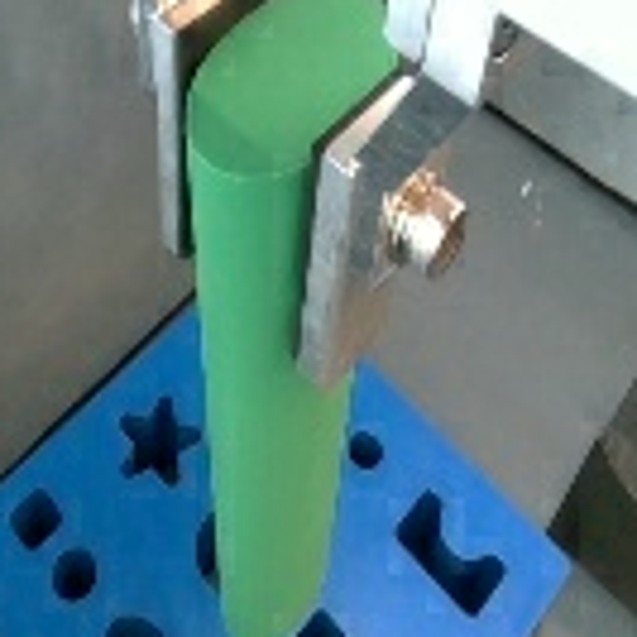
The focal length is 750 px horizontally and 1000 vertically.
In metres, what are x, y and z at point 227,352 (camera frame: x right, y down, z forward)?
(-0.018, 0.005, 0.150)

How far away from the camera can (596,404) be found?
50.9 centimetres

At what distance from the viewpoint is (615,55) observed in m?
0.076

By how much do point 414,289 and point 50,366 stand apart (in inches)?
9.98

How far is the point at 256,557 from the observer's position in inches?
7.89

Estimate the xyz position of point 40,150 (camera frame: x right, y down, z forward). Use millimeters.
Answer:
(-167, -76, 445)

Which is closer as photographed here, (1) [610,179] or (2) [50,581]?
(2) [50,581]

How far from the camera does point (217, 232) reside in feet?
0.431

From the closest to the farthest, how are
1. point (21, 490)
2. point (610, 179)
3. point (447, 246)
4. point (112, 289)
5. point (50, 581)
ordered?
point (447, 246)
point (50, 581)
point (21, 490)
point (112, 289)
point (610, 179)

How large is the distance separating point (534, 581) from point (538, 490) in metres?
0.095

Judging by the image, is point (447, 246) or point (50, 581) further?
point (50, 581)

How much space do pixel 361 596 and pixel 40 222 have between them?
25.1 centimetres

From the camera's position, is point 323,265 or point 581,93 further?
point 581,93

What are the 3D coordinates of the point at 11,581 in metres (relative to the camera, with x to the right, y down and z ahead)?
(-0.150, 0.097, 0.346)

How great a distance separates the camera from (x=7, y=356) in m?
0.427

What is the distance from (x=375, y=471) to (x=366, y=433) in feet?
0.065

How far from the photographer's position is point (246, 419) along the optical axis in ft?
0.533

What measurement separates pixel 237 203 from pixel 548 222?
50.6cm

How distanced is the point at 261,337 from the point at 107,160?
1.184ft

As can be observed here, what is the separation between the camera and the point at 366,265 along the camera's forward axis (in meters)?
0.119

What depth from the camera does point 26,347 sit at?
1.427ft

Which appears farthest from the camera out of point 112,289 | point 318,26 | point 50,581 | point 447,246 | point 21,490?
point 112,289

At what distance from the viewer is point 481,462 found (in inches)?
18.74
